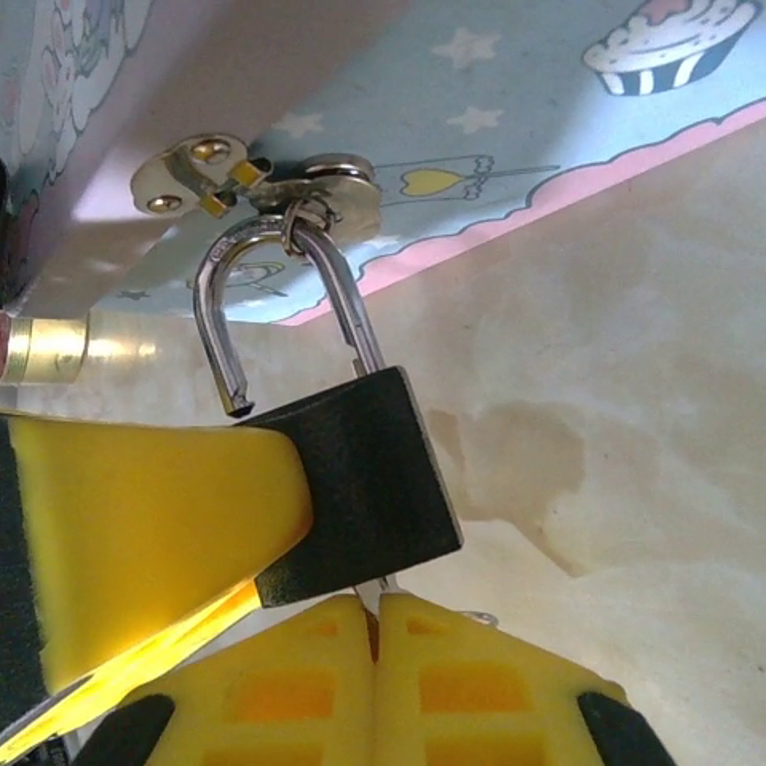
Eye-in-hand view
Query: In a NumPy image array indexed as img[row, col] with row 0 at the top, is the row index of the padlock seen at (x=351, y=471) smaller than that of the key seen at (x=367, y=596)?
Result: Yes
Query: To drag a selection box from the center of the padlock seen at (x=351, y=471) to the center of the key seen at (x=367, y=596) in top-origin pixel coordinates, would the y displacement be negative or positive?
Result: Positive
